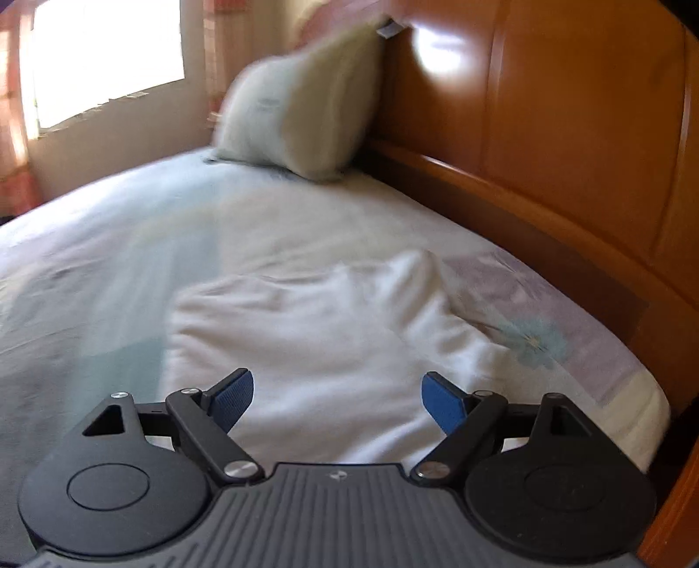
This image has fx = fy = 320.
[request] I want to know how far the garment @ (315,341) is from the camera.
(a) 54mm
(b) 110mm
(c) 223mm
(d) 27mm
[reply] c
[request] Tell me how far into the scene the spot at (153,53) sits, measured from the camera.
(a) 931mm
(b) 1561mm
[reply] b
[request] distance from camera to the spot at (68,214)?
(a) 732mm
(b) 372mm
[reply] a
